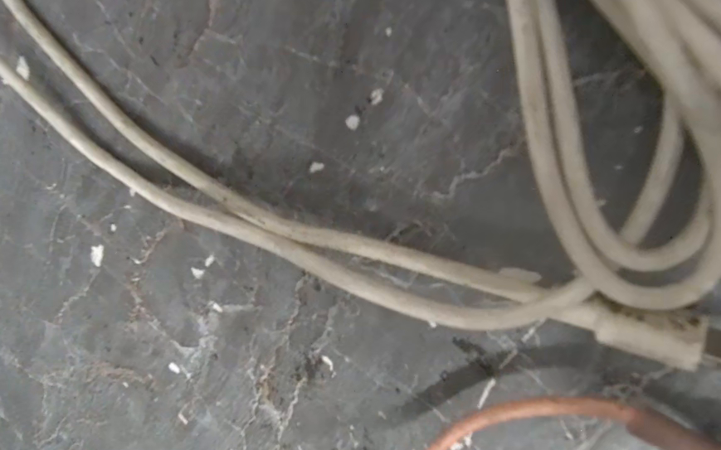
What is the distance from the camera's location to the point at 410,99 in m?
0.113

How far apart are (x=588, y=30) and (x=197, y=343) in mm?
121

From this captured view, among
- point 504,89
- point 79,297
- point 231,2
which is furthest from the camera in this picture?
point 79,297

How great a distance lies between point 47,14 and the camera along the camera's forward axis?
6.09 inches

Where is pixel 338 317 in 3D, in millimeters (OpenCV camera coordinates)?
(-5, 21, 133)

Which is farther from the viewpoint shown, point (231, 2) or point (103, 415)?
point (103, 415)

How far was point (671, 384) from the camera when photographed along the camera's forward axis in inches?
3.98

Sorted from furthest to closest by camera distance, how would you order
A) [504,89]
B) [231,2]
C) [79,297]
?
1. [79,297]
2. [231,2]
3. [504,89]

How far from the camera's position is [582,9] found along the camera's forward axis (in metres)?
0.096

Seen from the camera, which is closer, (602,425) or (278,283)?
(602,425)

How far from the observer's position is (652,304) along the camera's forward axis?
9.1 centimetres

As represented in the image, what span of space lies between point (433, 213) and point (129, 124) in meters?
0.080

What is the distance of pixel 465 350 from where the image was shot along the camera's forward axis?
119 mm

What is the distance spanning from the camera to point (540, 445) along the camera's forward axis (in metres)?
0.115

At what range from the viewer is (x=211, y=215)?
130mm

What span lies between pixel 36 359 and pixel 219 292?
0.291 feet

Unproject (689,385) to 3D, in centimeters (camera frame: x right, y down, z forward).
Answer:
(6.3, 2.9, 10.0)

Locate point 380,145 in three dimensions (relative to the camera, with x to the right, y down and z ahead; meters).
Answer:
(0.004, -0.015, 0.118)

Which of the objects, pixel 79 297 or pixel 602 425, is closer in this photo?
pixel 602 425

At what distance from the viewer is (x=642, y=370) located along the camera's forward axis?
103 mm

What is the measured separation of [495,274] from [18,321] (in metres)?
0.164

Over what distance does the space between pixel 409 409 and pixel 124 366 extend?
0.095m

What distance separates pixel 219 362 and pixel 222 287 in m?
0.021
